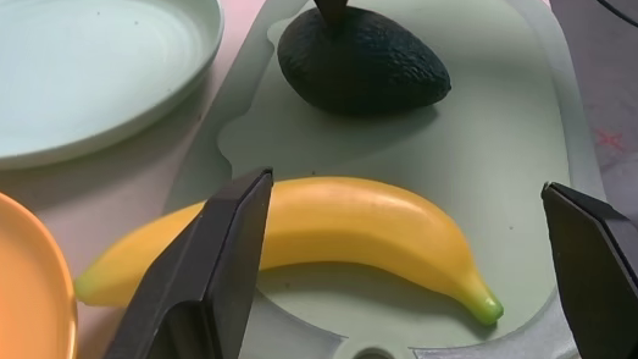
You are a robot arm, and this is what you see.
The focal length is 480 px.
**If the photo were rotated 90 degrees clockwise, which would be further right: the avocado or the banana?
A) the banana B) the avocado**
B) the avocado

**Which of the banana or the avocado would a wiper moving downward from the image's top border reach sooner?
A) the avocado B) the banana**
A) the avocado

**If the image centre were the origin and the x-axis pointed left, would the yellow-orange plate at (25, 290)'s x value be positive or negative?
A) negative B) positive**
B) positive

